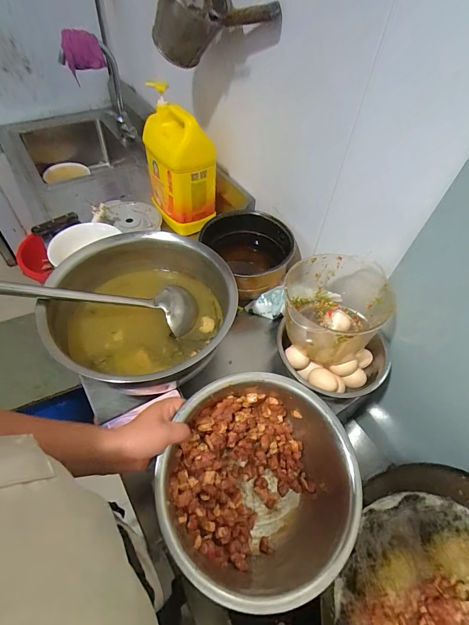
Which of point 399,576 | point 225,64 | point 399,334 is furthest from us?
point 225,64

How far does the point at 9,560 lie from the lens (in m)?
0.185

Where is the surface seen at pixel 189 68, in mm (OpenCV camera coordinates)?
(-98, -531, 715)

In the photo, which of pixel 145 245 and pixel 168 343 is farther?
pixel 145 245

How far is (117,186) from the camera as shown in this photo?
3.506 ft

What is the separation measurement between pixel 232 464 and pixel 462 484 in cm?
35.1

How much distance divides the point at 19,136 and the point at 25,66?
0.220m

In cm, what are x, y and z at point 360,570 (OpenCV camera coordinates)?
(17.6, 36.1, 46.0)

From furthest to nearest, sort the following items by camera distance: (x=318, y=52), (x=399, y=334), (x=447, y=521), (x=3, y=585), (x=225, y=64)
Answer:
(x=225, y=64)
(x=318, y=52)
(x=399, y=334)
(x=447, y=521)
(x=3, y=585)

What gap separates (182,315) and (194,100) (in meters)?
0.722

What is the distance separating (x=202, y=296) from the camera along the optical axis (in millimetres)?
672

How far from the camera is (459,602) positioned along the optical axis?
15.58 inches

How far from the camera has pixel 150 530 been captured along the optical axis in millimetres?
488

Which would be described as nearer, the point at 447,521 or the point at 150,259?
the point at 447,521

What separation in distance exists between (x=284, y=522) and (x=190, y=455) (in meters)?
0.182

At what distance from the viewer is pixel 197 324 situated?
619 millimetres

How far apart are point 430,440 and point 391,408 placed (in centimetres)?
9.2

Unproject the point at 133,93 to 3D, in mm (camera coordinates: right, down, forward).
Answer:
(-373, -806, 1210)

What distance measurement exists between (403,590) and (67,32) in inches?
55.61

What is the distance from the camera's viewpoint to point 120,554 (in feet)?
0.877

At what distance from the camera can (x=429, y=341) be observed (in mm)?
627

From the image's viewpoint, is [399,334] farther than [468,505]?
Yes

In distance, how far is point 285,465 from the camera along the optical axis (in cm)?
53.3
